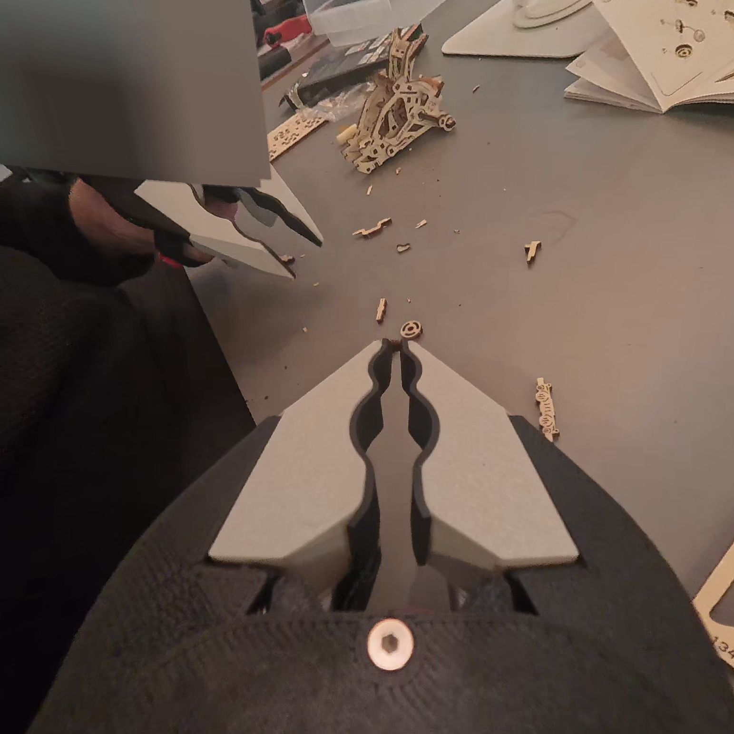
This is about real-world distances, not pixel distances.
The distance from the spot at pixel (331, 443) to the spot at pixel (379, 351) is 0.044 m.
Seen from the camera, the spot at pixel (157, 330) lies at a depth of 0.362 m.
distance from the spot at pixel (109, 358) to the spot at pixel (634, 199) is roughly 0.325 m
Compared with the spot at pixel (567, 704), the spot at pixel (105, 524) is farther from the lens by 0.161 m.
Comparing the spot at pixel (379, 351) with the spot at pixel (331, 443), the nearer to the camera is the spot at pixel (331, 443).
